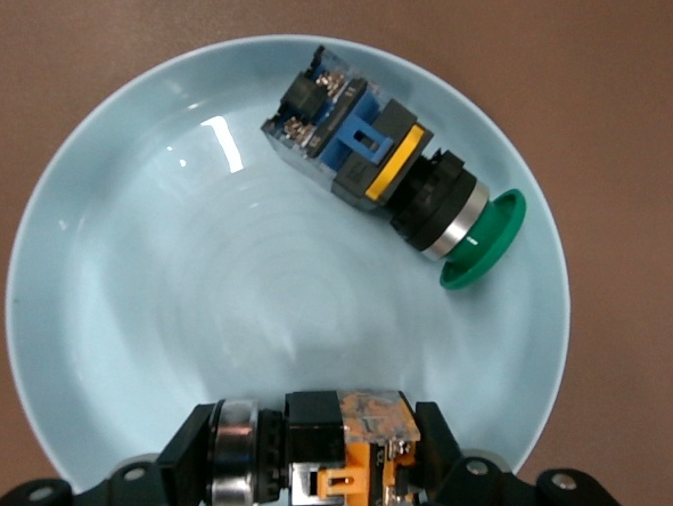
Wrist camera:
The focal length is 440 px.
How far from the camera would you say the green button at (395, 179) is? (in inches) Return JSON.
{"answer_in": 4.9}

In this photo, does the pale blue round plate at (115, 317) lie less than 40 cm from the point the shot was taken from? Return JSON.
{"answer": true}

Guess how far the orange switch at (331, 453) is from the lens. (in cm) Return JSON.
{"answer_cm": 13.1}

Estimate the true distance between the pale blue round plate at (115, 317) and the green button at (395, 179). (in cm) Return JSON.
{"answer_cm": 11.5}

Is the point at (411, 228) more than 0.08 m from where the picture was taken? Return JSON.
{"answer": true}

